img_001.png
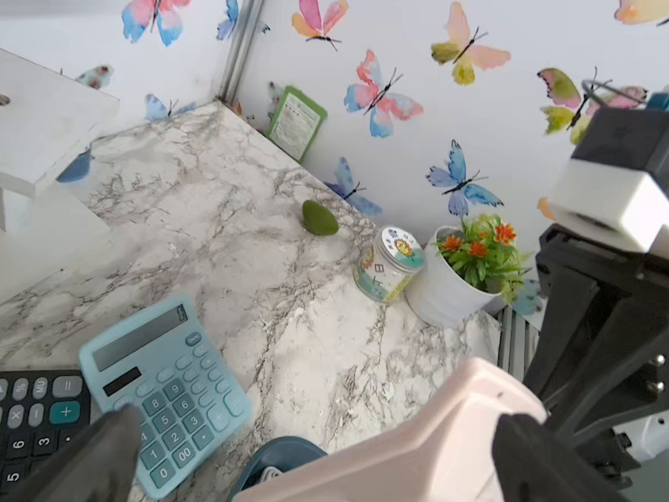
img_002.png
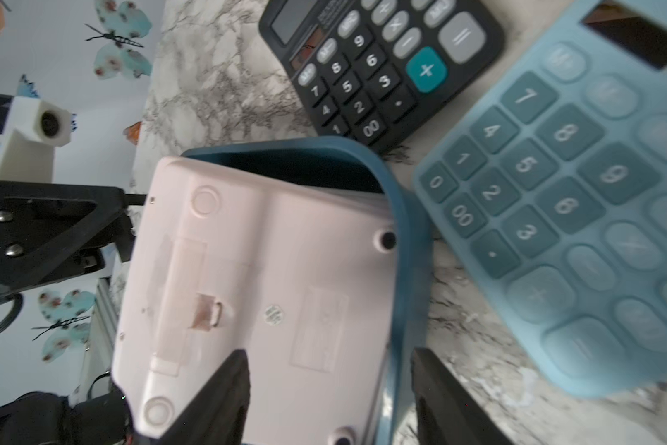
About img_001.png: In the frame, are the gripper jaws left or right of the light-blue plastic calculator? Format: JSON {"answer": "right"}
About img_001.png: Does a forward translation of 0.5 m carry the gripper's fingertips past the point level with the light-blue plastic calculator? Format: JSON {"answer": true}
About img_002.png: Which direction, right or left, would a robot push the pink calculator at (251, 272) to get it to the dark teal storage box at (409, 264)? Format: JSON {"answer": "right"}
